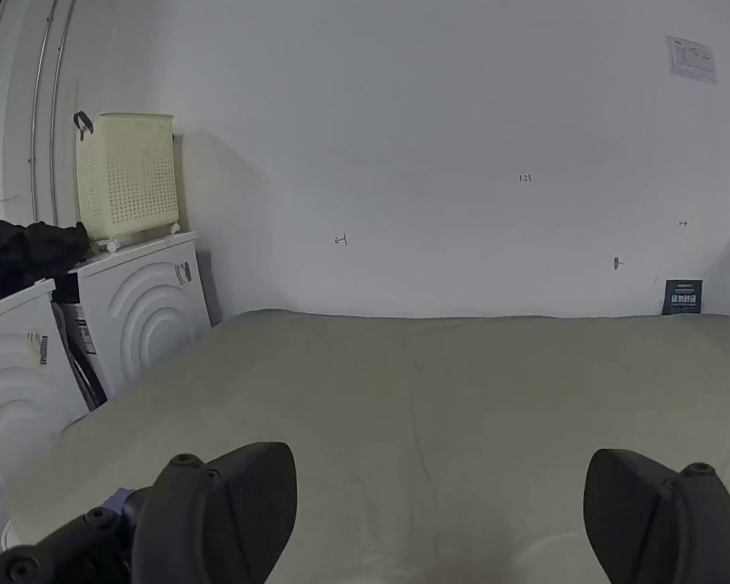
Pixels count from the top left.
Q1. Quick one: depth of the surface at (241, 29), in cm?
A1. approx. 114.2 centimeters

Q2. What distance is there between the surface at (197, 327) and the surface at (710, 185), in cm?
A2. approx. 203.2 centimeters

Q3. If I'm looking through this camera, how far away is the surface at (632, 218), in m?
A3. approx. 0.914 meters

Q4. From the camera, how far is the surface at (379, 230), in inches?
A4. approx. 47.1 inches

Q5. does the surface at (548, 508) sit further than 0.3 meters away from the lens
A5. yes

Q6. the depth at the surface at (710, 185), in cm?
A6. approx. 76.7 centimeters

